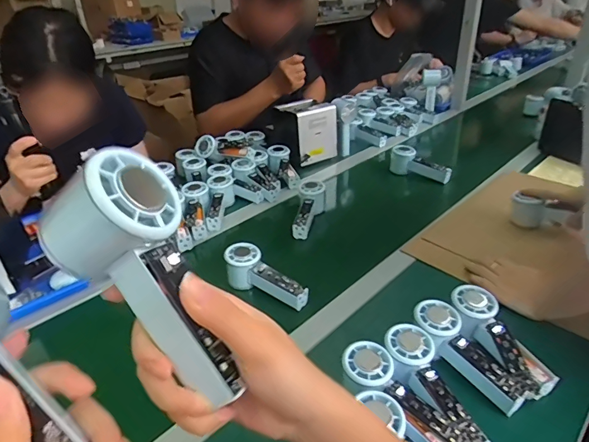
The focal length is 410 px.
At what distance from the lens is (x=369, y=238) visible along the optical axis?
1.212m

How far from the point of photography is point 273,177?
954mm

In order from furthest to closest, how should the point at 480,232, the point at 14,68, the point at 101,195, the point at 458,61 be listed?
the point at 458,61 > the point at 480,232 > the point at 14,68 > the point at 101,195

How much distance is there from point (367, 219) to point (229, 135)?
46.4 cm

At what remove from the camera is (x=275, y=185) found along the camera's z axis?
93.0 cm

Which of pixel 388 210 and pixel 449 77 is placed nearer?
pixel 388 210

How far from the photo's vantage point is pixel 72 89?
2.699 feet

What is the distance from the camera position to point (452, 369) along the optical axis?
52.1 cm

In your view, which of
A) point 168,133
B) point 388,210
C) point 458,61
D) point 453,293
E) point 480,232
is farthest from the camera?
point 168,133

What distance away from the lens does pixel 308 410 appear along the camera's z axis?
239mm

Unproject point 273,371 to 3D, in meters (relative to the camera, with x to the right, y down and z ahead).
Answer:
(-0.012, 0.083, 0.226)

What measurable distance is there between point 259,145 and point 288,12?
38.5cm

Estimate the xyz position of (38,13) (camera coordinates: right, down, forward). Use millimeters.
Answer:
(-475, -384, 763)

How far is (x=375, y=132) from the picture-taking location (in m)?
1.211

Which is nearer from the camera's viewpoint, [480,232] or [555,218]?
[555,218]

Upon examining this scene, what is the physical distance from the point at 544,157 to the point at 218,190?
34.55 inches

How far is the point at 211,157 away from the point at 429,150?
2.930 feet

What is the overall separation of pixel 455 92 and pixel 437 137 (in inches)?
6.37

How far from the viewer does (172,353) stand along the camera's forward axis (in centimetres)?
23.1

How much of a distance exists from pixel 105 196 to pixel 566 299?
579 mm

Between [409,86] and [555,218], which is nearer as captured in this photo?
[555,218]

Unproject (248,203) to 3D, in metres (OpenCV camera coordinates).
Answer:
(-0.103, -0.039, 0.924)

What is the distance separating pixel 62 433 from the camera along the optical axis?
19.0 centimetres
